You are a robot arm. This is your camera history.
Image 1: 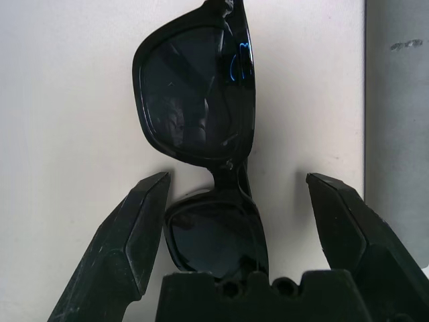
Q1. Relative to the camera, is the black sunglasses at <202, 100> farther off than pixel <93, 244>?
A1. yes

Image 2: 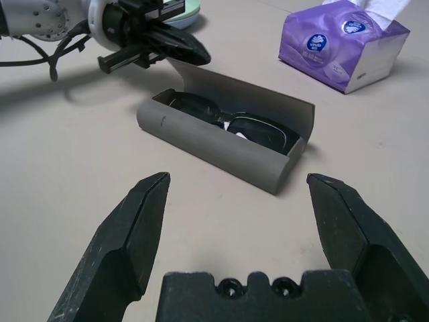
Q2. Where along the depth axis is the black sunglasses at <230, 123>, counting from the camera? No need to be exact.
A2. 0.24 m

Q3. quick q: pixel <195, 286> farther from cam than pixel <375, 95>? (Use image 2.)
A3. no

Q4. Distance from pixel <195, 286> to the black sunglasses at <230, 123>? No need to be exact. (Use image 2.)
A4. 0.19 m

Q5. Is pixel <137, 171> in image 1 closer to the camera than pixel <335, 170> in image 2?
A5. yes

